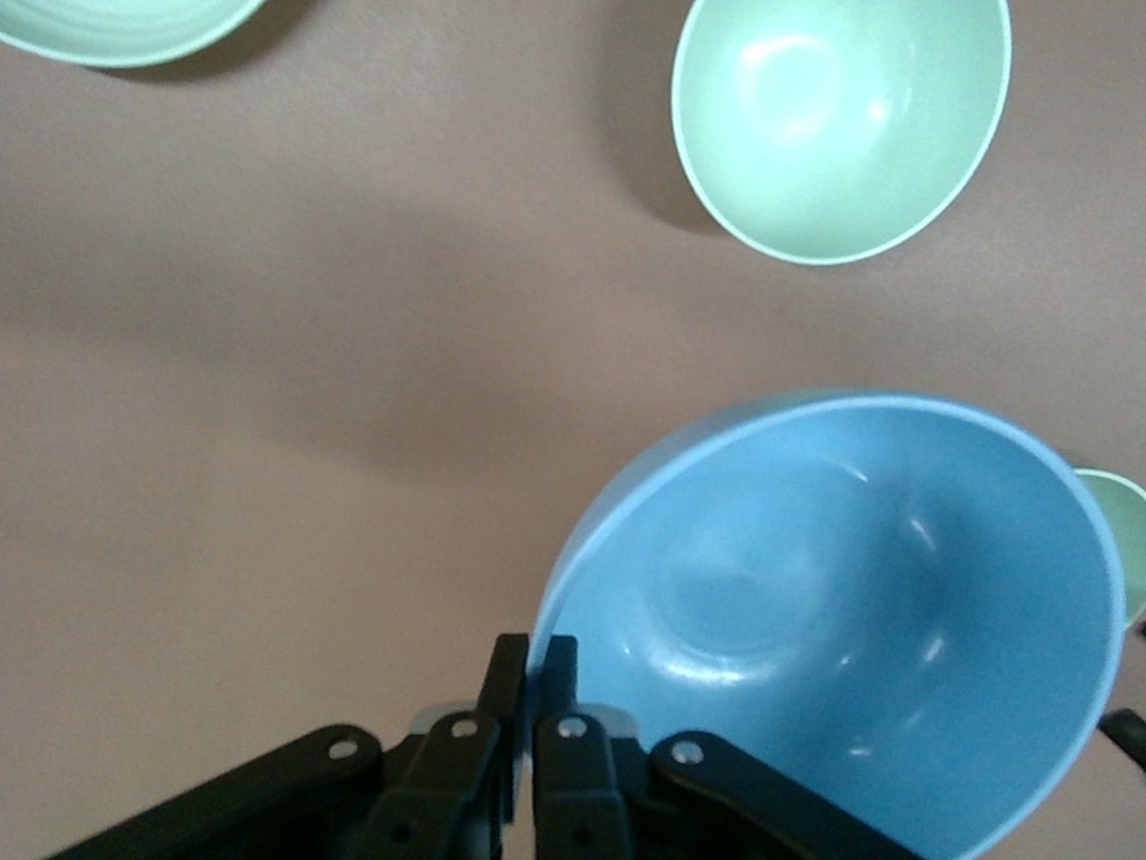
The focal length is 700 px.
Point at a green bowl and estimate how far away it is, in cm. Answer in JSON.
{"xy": [833, 120], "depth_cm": 31.9}
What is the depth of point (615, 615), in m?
0.19
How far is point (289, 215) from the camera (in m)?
0.33
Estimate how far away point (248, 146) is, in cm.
31.9
